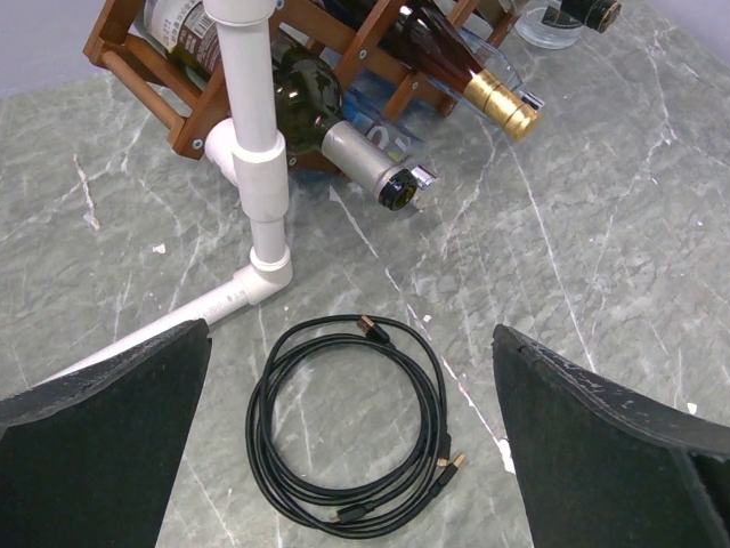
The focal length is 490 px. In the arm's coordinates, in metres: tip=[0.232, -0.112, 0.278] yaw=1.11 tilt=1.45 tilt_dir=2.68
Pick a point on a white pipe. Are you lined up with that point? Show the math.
White pipe: pixel (252, 148)
Spot straight below the gripper: (333, 485)
Gap right in the picture ~ -0.061 m
Gap up in the picture ~ 0.158 m
Picture right, in the arm's axes = (cos(yaw), sin(yaw)) = (cos(1.11), sin(1.11)) = (0.445, 0.896)
Picture up, in the arm's axes = (-sin(yaw), cos(yaw)) = (-0.896, 0.445)
Move = gap right * picture right + gap up * picture up = -0.061 * (0.445, 0.896) + 0.158 * (-0.896, 0.445) = (-0.169, 0.016) m
Goal = tip + move = (0.232, -0.112) + (-0.169, 0.016) = (0.063, -0.096) m
Length of the move = sqrt((-0.169)**2 + 0.016**2) = 0.170 m
Lined up (within 0.02 m)? 0.170 >= 0.02, so no
